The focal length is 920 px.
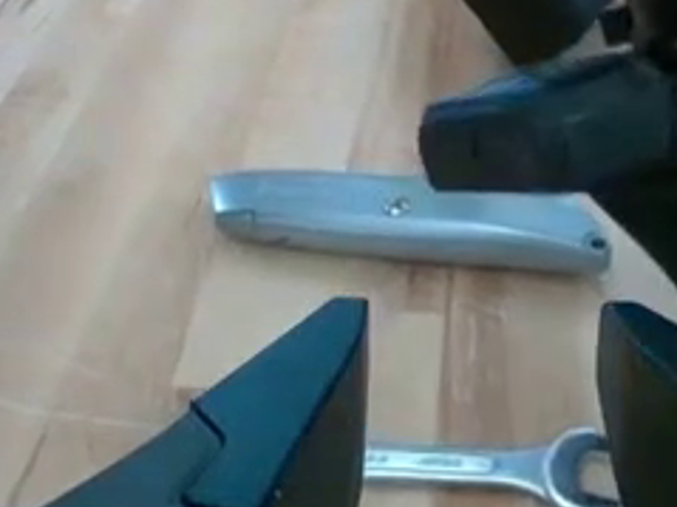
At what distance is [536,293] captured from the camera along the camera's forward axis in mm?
309

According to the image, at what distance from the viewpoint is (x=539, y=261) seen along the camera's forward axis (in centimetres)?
30.6

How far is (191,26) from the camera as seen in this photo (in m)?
0.461

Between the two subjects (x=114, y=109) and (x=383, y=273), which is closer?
(x=383, y=273)

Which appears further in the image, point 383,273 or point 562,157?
point 383,273

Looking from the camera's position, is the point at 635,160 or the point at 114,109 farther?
the point at 114,109

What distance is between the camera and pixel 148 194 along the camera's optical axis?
0.375 metres

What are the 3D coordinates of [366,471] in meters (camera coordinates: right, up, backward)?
(0.009, -0.062, -0.269)

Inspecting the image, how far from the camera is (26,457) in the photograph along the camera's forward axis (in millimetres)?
295

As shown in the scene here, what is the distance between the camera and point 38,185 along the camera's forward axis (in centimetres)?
38.9

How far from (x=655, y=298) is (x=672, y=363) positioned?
8.90 inches

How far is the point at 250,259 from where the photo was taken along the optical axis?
34.1cm

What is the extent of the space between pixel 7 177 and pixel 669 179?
29.1 cm

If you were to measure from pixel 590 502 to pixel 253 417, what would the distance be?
7.83 inches

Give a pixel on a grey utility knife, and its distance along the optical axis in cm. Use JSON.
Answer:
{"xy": [406, 219], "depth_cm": 31.7}

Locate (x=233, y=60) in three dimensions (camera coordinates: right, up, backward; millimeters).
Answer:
(-49, 92, -435)

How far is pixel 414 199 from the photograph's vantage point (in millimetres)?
321

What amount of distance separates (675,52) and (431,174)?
2.48 inches
